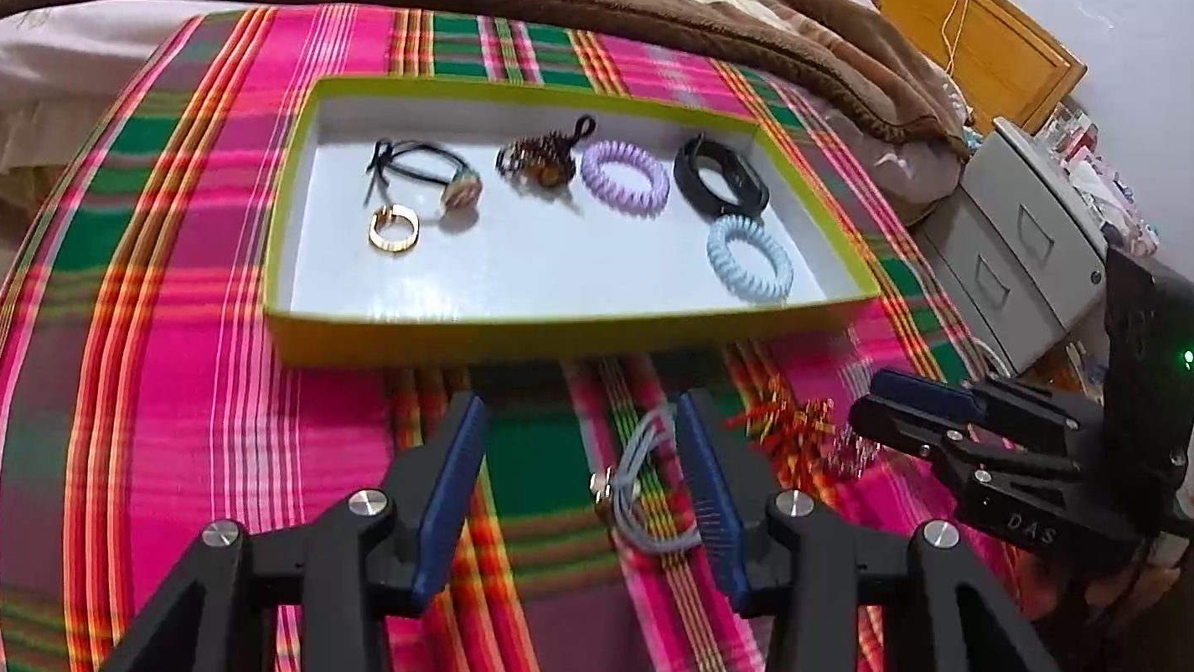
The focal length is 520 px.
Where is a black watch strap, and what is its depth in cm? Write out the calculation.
Position in the image: (751, 191)
Endpoints: (683, 146), (755, 219)
Size in the image = √((755 - 683)² + (219 - 146)²) = 103 px
Actual size ≈ 6.1 cm
Distance = focal length · actual size / size in the image = 520 · 6.1 / 103 = 30.8 cm
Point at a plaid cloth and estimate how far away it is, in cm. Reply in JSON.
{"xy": [178, 384], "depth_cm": 13.9}
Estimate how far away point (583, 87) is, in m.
0.350
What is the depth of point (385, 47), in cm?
31.6
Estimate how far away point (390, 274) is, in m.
0.199
